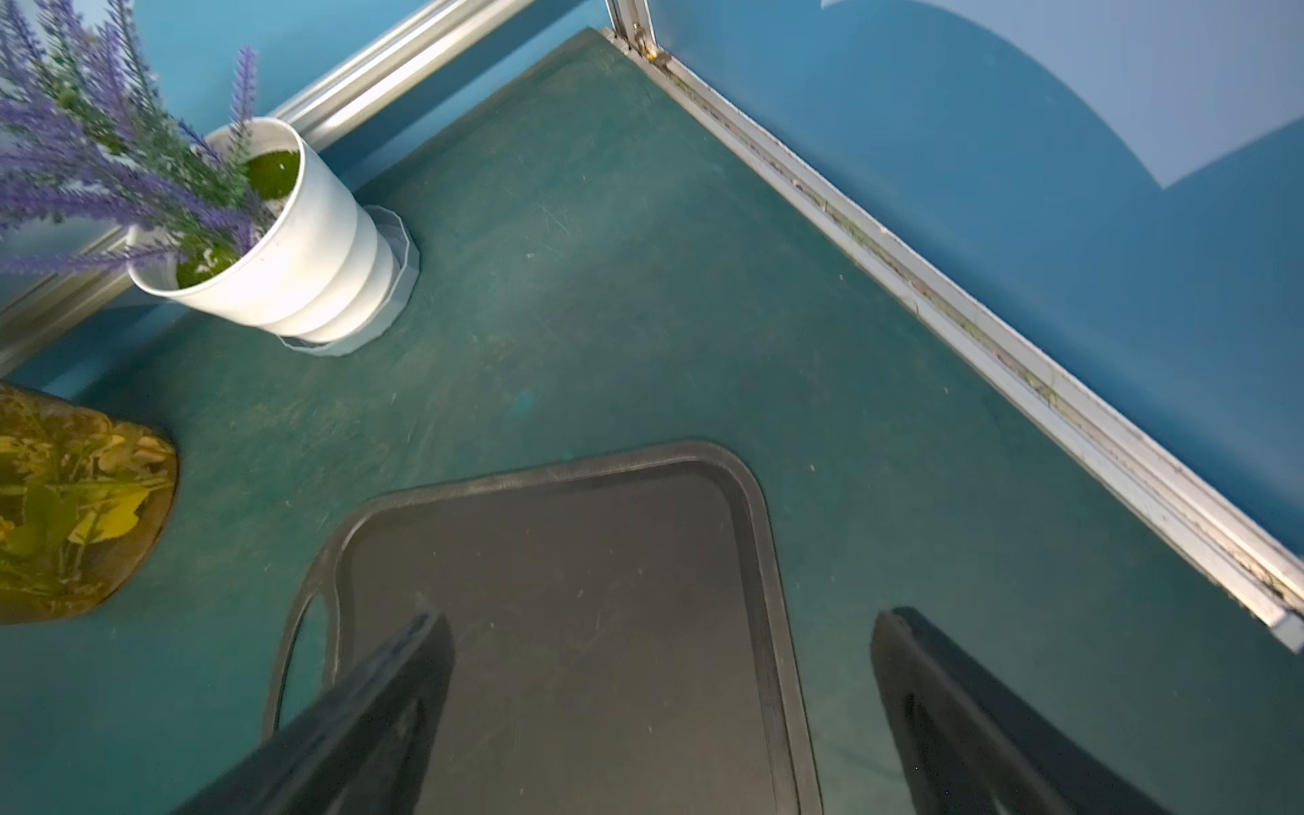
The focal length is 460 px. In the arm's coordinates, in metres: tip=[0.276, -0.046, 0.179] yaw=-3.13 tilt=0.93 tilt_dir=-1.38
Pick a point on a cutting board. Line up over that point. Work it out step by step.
Cutting board: pixel (585, 565)
Where the gripper would land: (735, 640)
Gap right in the image ≈ -0.088 m
Gap up in the image ≈ 0.037 m
Image right, in the arm's axes = (cos(yaw), sin(yaw)) = (cos(-3.13), sin(-3.13)) = (-1.000, -0.012)
Image up, in the arm's axes = (-sin(yaw), cos(yaw)) = (0.012, -1.000)
Move = gap right × image right + gap up × image up = -0.088 × (-1.000, -0.012) + 0.037 × (0.012, -1.000) = (0.088, -0.036) m
Goal = tip + move = (0.276, -0.046) + (0.088, -0.036) = (0.364, -0.082) m
Length of the move = √(0.088² + (-0.036)²) = 0.095 m
Lined up before the move (within 0.02 m)? 0.095 ≥ 0.02, so no
